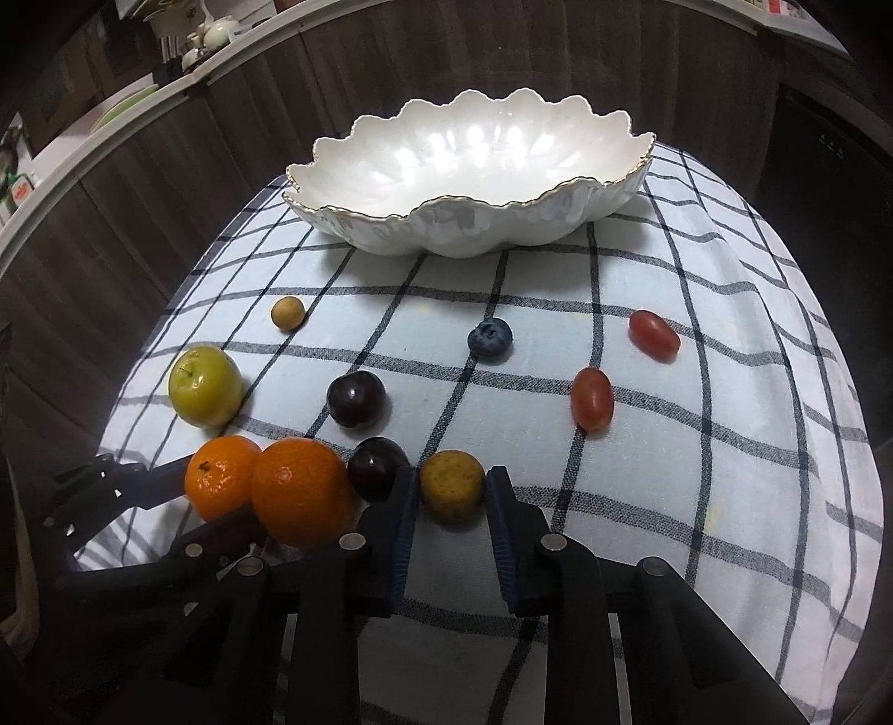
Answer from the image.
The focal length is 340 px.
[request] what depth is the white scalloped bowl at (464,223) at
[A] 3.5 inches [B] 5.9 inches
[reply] B
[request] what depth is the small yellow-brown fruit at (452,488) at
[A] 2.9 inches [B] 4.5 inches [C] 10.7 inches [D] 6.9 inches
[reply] B
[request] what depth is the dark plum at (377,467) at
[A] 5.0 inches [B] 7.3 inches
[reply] A
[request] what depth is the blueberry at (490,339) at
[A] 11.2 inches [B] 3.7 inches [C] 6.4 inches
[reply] C
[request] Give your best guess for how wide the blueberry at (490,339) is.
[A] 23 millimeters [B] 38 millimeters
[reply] A
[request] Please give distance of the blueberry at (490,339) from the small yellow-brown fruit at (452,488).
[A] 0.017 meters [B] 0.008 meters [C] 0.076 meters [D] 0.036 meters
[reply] C
